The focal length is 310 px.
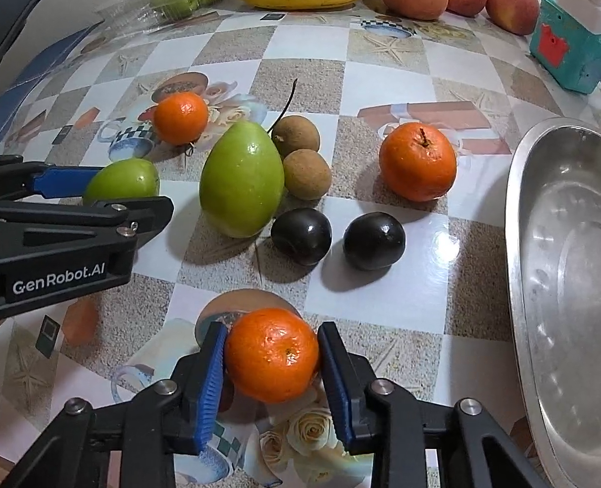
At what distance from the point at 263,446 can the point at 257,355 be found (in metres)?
0.050

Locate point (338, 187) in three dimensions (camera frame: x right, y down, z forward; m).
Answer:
(0.020, -0.030, 0.159)

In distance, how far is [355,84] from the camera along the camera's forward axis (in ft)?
0.622

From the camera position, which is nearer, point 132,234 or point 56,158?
point 132,234

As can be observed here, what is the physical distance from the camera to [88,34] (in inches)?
13.55

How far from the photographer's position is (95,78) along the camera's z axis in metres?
0.246

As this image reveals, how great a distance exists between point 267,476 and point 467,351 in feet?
0.347

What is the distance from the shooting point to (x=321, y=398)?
117mm

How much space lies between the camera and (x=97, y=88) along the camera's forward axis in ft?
0.780

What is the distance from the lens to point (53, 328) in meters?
0.137

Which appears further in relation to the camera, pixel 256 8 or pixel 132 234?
pixel 256 8

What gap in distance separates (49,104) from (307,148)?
1.128 ft

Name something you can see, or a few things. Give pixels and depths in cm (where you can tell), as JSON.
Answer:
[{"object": "steel bowl", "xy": [533, 219]}, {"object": "teal box", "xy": [573, 46]}, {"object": "small orange", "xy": [271, 356], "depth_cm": 9.8}]

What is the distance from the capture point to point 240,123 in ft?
0.411

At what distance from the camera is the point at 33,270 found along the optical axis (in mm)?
62

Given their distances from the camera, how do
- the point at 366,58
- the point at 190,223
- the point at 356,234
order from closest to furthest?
the point at 356,234 → the point at 190,223 → the point at 366,58

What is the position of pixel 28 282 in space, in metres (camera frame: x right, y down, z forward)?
(-0.078, 0.011, 0.061)

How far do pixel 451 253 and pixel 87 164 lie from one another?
25.8 centimetres
